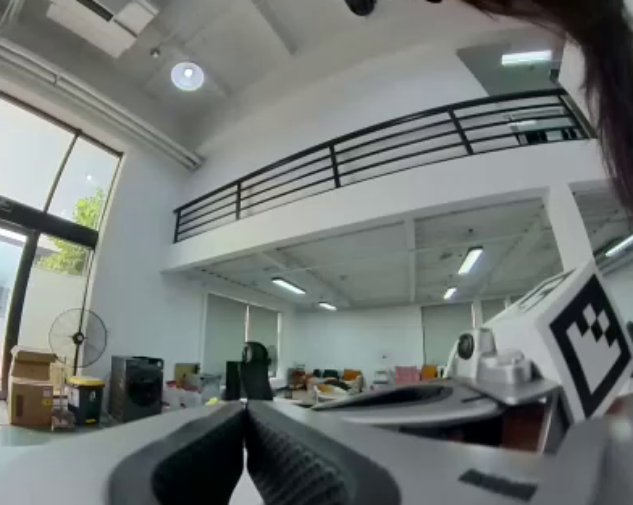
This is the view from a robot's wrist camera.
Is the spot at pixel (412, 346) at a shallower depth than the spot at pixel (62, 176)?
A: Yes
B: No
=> B
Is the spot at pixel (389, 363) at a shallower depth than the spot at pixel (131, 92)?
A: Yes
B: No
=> B
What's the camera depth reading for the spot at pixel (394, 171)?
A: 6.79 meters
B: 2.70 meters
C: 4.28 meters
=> B
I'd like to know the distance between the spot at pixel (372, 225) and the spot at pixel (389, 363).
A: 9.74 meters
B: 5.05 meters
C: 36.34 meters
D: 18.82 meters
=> B
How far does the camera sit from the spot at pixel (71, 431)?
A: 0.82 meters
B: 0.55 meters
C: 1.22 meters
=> C
